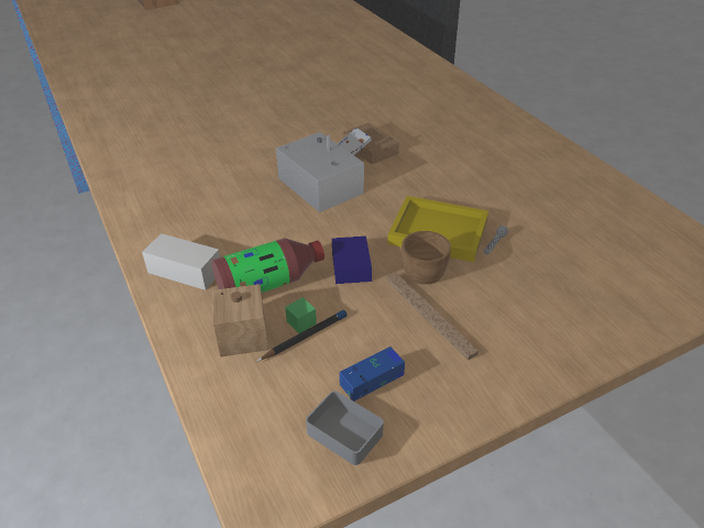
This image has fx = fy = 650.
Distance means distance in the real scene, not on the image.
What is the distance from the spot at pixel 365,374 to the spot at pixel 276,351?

127 millimetres

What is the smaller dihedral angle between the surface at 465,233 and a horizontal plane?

0°

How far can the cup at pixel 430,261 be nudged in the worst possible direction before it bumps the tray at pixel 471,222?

12 millimetres

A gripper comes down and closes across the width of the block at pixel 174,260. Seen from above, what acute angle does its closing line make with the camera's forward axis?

23°

